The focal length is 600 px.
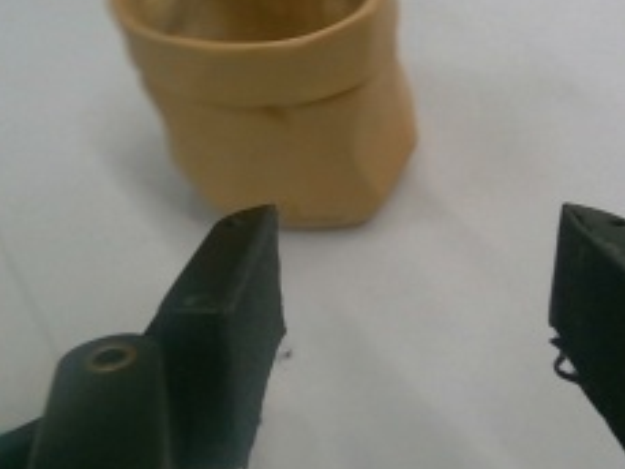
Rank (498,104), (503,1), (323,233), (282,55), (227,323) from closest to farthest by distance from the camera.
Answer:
1. (227,323)
2. (282,55)
3. (323,233)
4. (498,104)
5. (503,1)

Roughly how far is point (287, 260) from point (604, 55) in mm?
161

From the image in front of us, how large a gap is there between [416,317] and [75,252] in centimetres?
11.7

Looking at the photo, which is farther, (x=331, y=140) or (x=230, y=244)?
(x=331, y=140)

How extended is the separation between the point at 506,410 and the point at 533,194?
0.255 feet

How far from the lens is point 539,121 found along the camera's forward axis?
0.22m

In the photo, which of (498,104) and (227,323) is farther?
(498,104)

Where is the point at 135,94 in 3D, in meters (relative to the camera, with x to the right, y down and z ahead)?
(-0.073, -0.059, 0.253)

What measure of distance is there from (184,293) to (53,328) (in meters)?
0.13

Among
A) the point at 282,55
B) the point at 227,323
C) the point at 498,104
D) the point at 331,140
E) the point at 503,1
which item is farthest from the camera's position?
the point at 503,1

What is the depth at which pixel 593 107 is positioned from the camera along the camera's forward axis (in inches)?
8.71

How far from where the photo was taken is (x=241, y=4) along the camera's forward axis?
0.659 ft

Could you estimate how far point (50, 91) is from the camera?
26.1 cm

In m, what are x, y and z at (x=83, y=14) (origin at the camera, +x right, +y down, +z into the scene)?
(-0.109, -0.105, 0.290)

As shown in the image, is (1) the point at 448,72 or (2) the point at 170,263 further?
(1) the point at 448,72

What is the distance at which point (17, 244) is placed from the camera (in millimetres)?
215

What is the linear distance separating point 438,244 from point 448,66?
0.09 m

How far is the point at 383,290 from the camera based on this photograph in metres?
0.19

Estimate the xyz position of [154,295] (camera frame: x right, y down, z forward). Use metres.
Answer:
(-0.050, 0.020, 0.196)

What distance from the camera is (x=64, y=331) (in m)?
0.19

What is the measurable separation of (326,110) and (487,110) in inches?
3.81

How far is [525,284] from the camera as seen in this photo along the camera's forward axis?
0.595 ft

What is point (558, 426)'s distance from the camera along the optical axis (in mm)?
156
